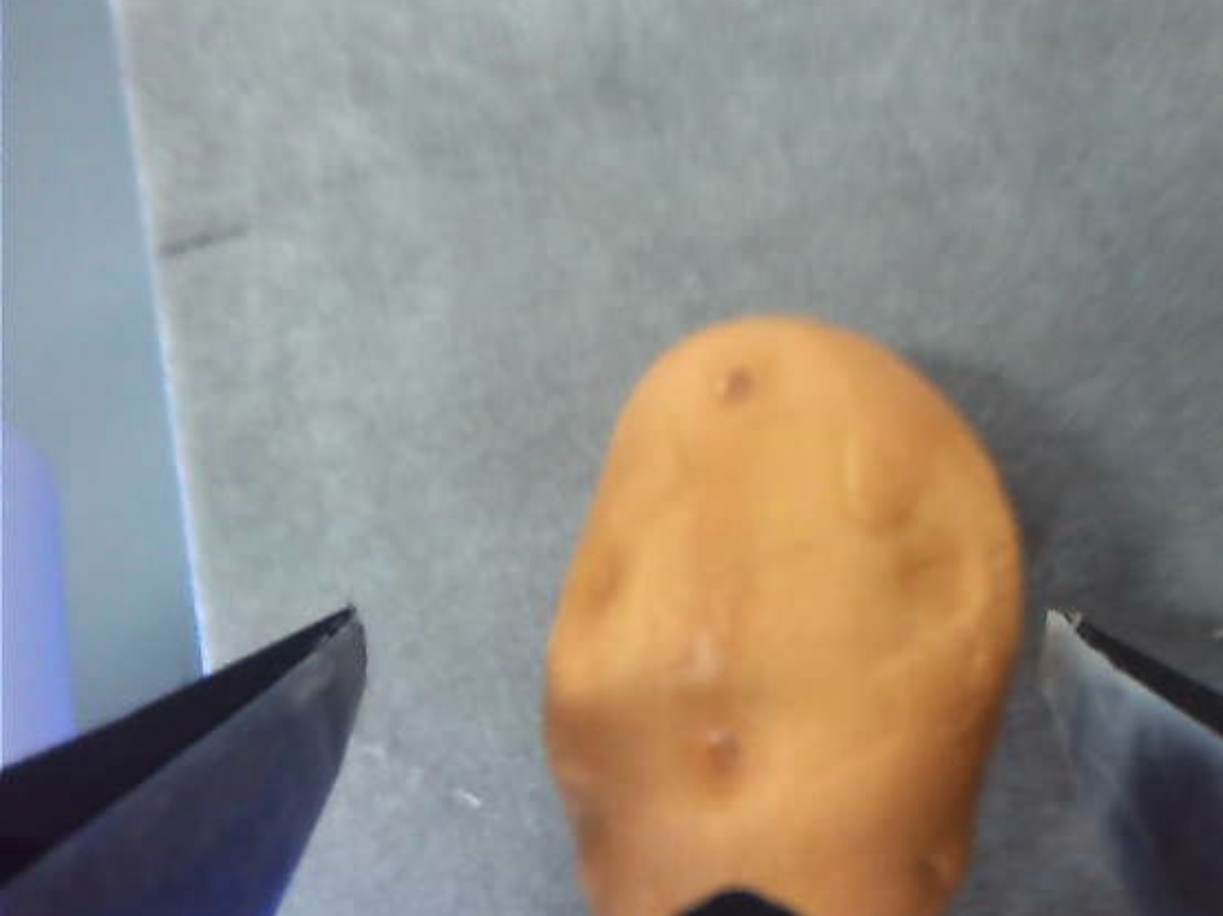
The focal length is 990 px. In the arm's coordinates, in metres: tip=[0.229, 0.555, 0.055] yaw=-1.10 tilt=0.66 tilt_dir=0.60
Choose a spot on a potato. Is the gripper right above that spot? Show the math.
Potato: pixel (782, 625)
Where the gripper would land: (723, 636)
Offset right in the image ≈ 0.008 m
Offset up in the image ≈ -0.001 m
Image right, in the arm's axes = (cos(yaw), sin(yaw)) = (cos(-1.10), sin(-1.10)) = (0.454, -0.891)
Image up, in the arm's axes = (-sin(yaw), cos(yaw)) = (0.891, 0.454)
Move = offset right * image right + offset up * image up = 0.008 * (0.454, -0.891) + (-0.001) * (0.891, 0.454) = (0.003, -0.008) m
Target = tip + move = (0.229, 0.555) + (0.003, -0.008) = (0.232, 0.547) m
Distance to move = sqrt(0.003^2 + (-0.008)^2) = 0.009 m
Lined up (within 0.02 m)? 0.009 < 0.02, so yes
